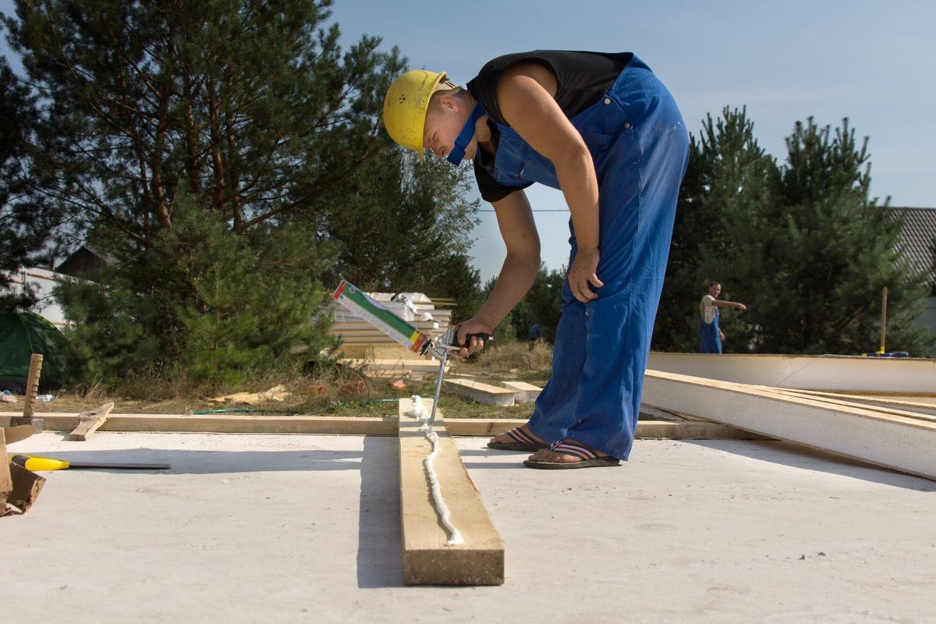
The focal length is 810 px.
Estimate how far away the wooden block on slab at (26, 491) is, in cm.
183.0
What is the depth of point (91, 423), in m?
3.18
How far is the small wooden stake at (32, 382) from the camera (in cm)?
304.7
